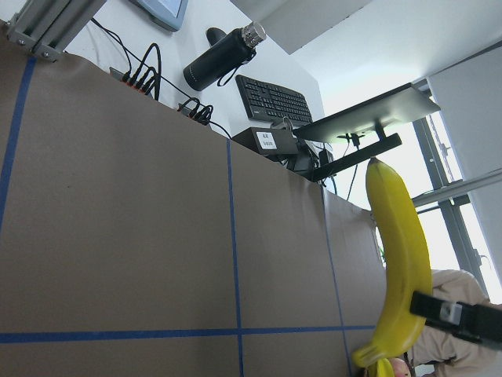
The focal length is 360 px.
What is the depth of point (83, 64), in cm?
56.4
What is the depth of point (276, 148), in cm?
104.2
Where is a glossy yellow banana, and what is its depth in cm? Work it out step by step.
Position in the image: (398, 329)
Opposite edges: (389, 356), (403, 181)
Span in pixels = √((403 − 389)² + (356 − 181)²) = 176 px
Actual span ≈ 17.9 cm
Depth = focal length × actual span / span in pixels = 360 × 17.9 / 176 = 36.6 cm
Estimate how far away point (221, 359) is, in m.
0.591
